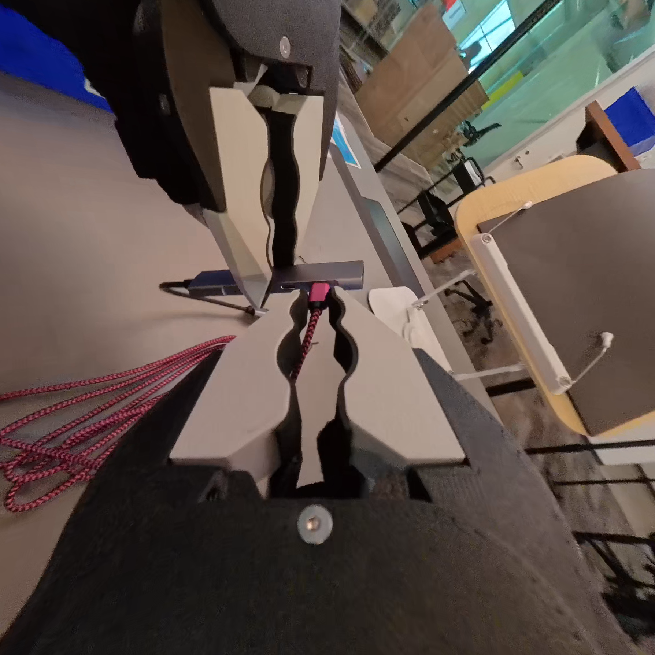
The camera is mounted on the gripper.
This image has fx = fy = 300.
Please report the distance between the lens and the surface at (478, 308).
Approximately 2755 mm
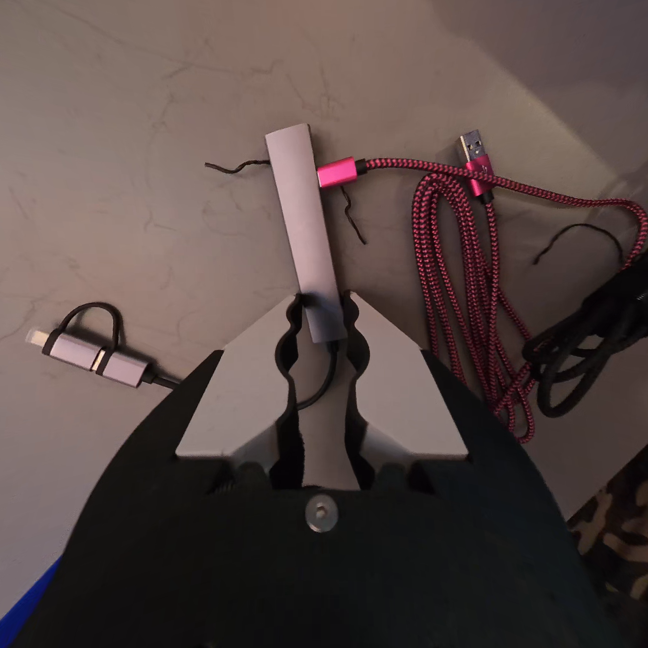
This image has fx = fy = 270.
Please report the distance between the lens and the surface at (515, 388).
Approximately 156 mm
